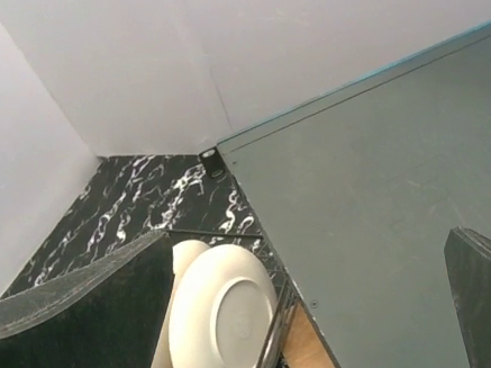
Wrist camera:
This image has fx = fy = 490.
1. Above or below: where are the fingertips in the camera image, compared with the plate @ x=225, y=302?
above
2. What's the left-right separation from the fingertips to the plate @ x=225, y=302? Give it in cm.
10.1 left
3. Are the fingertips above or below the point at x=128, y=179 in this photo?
below
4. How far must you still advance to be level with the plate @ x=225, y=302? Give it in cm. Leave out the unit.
16.8
